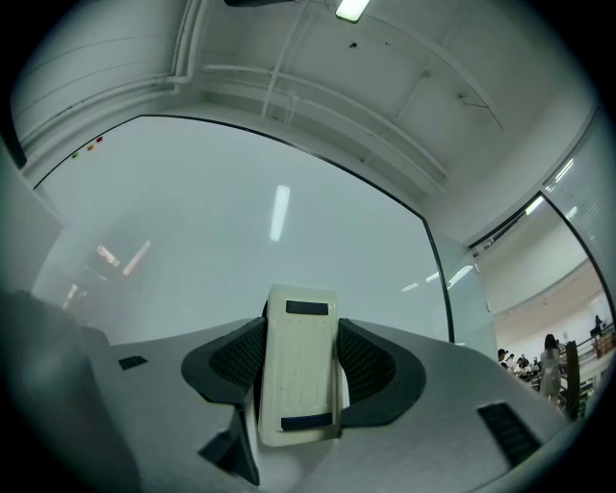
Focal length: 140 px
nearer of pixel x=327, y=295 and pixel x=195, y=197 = Pixel x=327, y=295.
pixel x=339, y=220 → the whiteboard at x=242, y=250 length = 5.6 inches.
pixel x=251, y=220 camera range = 6.4 inches.
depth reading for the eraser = 3.1 inches.
